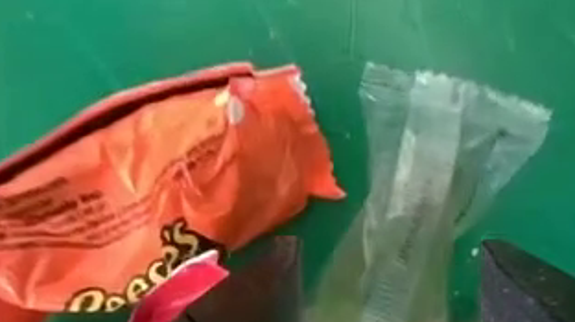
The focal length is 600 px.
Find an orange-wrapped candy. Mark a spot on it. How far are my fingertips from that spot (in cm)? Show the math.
Where the fingertips would meet: at (394, 264), depth ≈ 11.0 cm
Orange-wrapped candy: at (188, 164), depth ≈ 10.6 cm
Ahead = object depth - fingertip depth = 10.6 - 11.0 = -0.4 cm
Right of the fingertips ≈ -3.7 cm
Down from the fingertips ≈ -1.8 cm
Straight-line distance = √(ahead² + right² + down²) = √((-0.4)² + (-3.7)² + (-1.8)²) = 4.1 cm
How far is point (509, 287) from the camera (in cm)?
8.9
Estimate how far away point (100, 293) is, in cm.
10.9
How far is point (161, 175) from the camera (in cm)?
10.9
